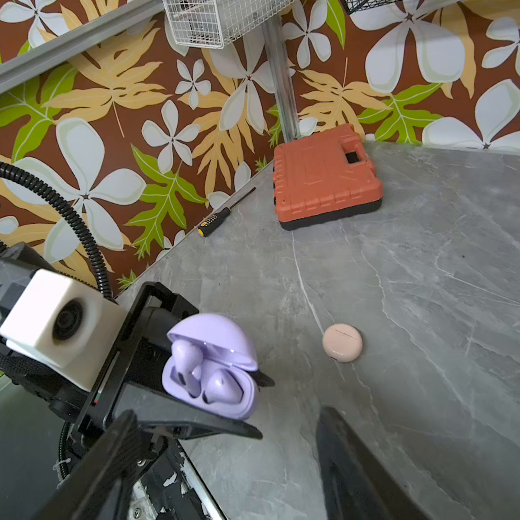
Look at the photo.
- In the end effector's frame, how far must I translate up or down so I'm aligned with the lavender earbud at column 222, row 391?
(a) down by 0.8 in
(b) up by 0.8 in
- (a)
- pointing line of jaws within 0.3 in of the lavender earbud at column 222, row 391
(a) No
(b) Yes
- (a)
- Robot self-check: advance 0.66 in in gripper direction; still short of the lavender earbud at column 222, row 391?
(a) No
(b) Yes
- (b)
